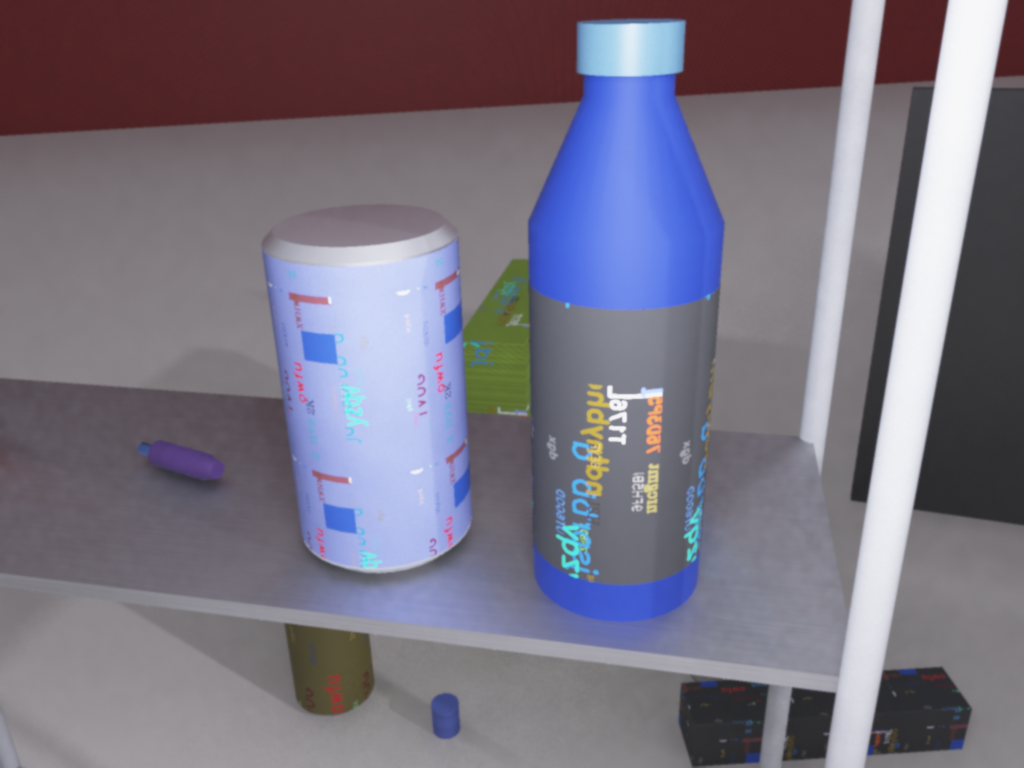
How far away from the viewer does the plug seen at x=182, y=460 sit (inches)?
15.3 inches

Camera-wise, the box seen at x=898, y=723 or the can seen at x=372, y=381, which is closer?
the can

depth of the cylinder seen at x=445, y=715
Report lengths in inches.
25.9 inches

